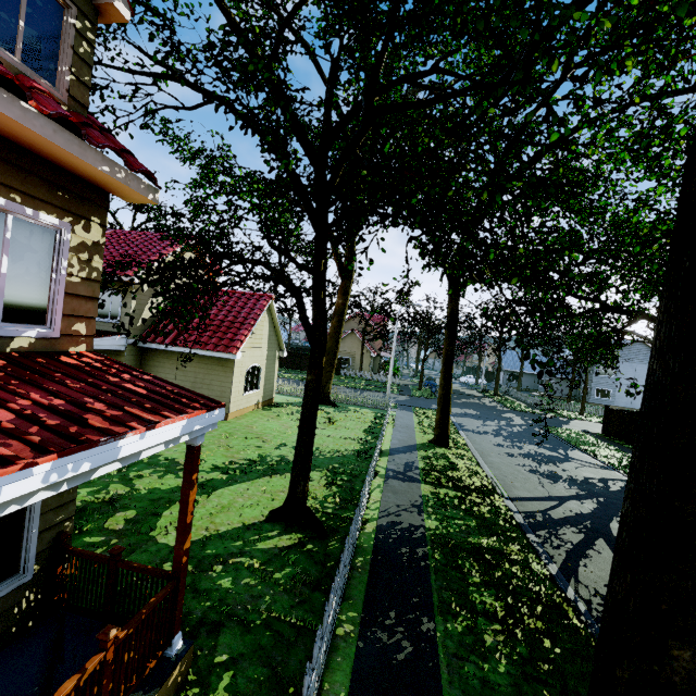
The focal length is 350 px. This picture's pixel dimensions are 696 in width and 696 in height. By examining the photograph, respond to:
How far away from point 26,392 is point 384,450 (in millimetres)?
13859

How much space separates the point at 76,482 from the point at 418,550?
7513 millimetres

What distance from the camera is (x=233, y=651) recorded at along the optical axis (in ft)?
16.0

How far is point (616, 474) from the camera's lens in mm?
16641

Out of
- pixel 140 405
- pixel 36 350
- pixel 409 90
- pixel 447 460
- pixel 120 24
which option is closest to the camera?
pixel 140 405

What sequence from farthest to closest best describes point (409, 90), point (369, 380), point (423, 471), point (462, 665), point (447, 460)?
1. point (369, 380)
2. point (409, 90)
3. point (447, 460)
4. point (423, 471)
5. point (462, 665)

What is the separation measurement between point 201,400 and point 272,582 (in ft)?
13.7

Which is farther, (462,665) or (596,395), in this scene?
(596,395)

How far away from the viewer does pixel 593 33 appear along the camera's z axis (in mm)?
14031

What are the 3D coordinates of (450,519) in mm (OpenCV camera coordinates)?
(2902, 4837, 9828)

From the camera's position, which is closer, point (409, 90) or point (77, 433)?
point (77, 433)

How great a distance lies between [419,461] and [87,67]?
573 inches

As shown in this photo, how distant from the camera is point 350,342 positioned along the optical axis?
49812 millimetres

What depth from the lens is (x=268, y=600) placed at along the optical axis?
5.88 metres

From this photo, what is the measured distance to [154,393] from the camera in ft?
13.2

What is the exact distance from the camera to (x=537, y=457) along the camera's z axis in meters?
18.0

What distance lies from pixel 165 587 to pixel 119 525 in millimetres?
4410

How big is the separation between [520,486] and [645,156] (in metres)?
11.2

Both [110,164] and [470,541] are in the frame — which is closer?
[110,164]

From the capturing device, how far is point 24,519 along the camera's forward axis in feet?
13.8

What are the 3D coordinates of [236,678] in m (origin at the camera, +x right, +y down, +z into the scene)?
(-1.45, 4.28, 4.52)

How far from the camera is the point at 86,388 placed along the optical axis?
353 cm

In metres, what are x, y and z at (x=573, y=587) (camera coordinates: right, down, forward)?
(4.92, 5.23, 7.59)
